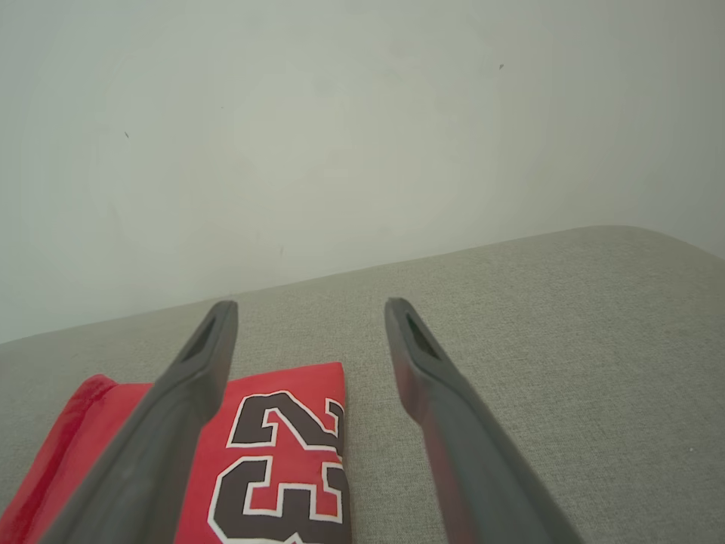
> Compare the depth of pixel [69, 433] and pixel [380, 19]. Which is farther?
Pixel [380, 19].
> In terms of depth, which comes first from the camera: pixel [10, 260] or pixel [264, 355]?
Pixel [264, 355].
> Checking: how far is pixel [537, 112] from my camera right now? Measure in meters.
0.574 m.
